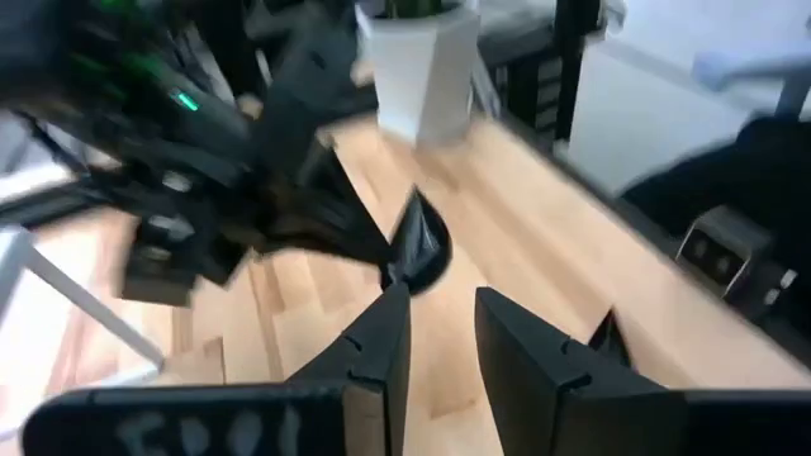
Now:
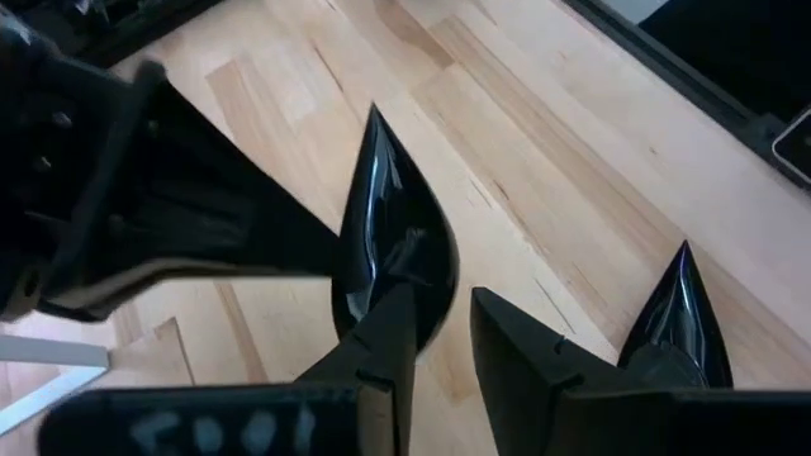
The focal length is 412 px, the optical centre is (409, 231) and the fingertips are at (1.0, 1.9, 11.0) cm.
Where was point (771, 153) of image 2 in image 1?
[678, 257]
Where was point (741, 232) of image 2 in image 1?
[656, 307]
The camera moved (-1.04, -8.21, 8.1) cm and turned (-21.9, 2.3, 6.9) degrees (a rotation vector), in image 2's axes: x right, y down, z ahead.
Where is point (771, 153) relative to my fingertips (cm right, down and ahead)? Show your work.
Match in image 1: (678, 257)
Lens distortion: small
Without the rotation = (678, 257) rotated by (21.9, -2.3, -6.9) degrees = (663, 63)
Parallax in x = 663 - 771 = -108 px
Pixels from centre = 663 - 409 = 254 px
Depth = (focal length * move right - pixels from centre * move ahead) / parallax = (412 * (-1.04) - 254 * 8.1) / (-108) = (-428.48 - 2057.4) / (-108) = -2485.88 / (-108) = 23.0 cm
Right of the camera ≈ 20.5 cm
Down from the camera ≈ -4.4 cm
Offset = (right, down, depth) - fingertips = (20.5, -4.4, 23.0) - (1.0, 1.9, 11.0) = (19.5, -6.3, 12.0) cm
Between the fingers? no
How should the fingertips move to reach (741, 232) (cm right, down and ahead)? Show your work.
Match in image 1: (656, 307)
Lens distortion: small
Without the rotation = (656, 307) rotated by (21.9, -2.3, -6.9) degrees = (636, 119)
Parallax in y = 119 - 232 = -113 px
Pixels from centre = 119 - 231 = -112 px
Depth = (focal length * move down - pixels from centre * move ahead) / parallax = (412 * (-8.21) - (-112) * 8.1) / (-113) = (-3382.52 - (-907.2)) / (-113) = -2475.32 / (-113) = 21.9 cm
Right of the camera ≈ 18.0 cm
Down from the camera ≈ 0.0 cm
Offset = (right, down, depth) - fingertips = (18.0, 0.0, 21.9) - (1.0, 1.9, 11.0) = (17.0, -1.9, 10.9) cm
Between the fingers? no
